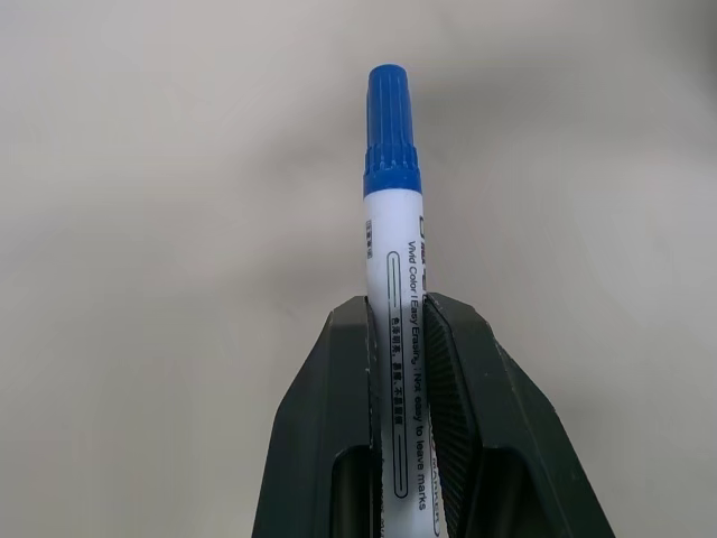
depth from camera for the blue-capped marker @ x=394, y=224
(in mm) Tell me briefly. The estimated depth of the blue-capped marker @ x=394, y=224 from the camera is 93mm.
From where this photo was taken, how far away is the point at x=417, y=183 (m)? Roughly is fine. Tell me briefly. The point at x=417, y=183 has a depth from the camera of 0.10m.
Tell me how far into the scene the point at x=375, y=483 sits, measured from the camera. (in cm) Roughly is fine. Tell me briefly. In this image, the depth of the point at x=375, y=483 is roughly 6cm.
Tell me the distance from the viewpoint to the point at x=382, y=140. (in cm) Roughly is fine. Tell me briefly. The point at x=382, y=140 lies at roughly 10cm from the camera.
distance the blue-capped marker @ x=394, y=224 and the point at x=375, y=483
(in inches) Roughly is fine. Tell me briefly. The estimated distance from the point at x=375, y=483 to the blue-capped marker @ x=394, y=224 is 2in.
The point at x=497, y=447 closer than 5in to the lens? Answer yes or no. yes
